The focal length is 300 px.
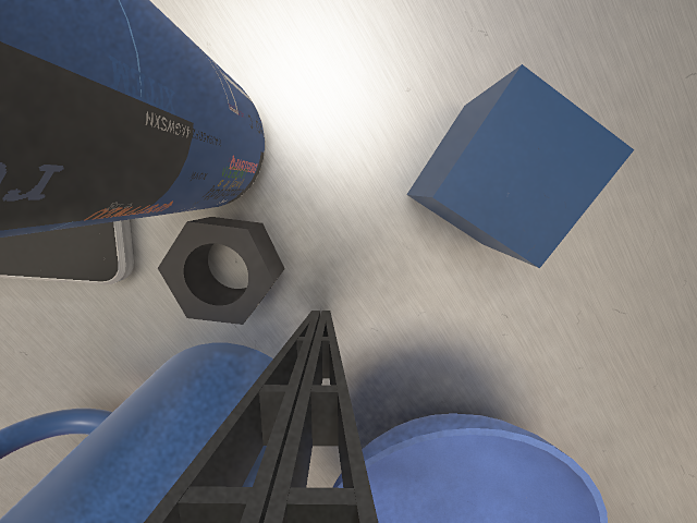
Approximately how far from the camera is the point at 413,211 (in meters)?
0.129

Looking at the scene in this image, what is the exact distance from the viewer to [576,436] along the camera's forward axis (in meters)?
0.156

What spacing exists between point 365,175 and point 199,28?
83 mm

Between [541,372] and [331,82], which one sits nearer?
[331,82]

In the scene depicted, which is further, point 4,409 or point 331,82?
point 4,409

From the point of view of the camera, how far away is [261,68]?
0.381ft

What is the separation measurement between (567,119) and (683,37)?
0.086m

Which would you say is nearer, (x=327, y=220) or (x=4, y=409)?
(x=327, y=220)

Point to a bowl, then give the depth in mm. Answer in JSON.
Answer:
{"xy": [475, 475], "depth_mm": 157}

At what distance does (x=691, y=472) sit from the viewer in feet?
0.531

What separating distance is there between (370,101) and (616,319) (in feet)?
0.491

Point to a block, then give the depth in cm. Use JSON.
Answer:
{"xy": [520, 168], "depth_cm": 8.6}

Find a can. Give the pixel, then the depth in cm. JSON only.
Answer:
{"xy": [114, 118], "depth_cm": 4.4}

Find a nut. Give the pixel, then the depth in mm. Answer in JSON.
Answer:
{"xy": [199, 279], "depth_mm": 125}

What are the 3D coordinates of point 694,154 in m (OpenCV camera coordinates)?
(0.142, -0.044, 0.124)

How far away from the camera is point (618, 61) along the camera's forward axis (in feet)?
0.379

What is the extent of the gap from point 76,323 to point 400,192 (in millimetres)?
162

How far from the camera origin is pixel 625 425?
0.508ft

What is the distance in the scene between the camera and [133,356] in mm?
146

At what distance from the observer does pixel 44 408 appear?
15.3 cm

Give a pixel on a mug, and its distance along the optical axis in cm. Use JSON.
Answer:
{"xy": [135, 439], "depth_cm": 8.8}

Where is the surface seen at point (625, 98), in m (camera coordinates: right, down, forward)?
(0.110, -0.064, 0.119)
